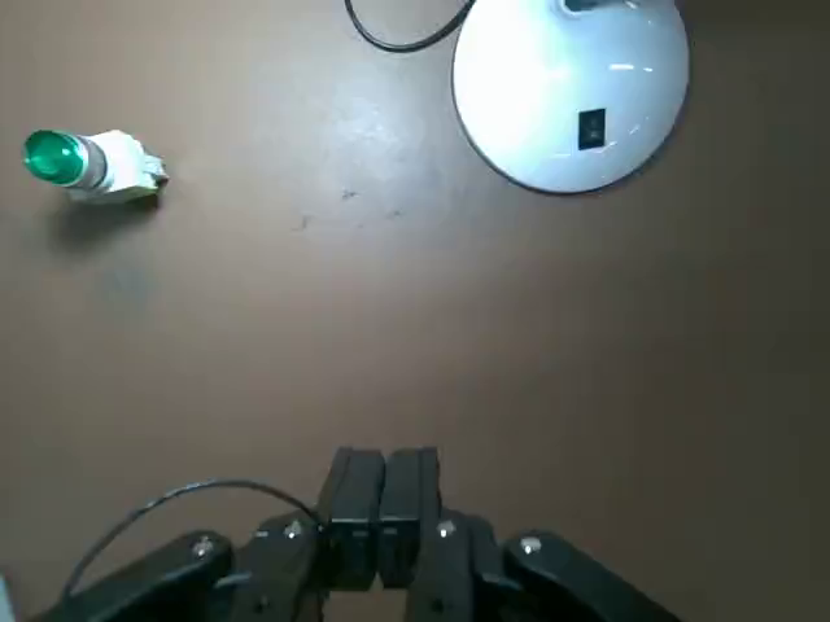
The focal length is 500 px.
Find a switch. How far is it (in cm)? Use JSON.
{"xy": [590, 128], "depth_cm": 29.7}
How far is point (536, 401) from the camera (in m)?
0.338
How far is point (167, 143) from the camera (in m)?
0.312
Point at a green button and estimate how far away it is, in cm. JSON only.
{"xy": [56, 157], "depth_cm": 23.6}
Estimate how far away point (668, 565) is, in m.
0.358
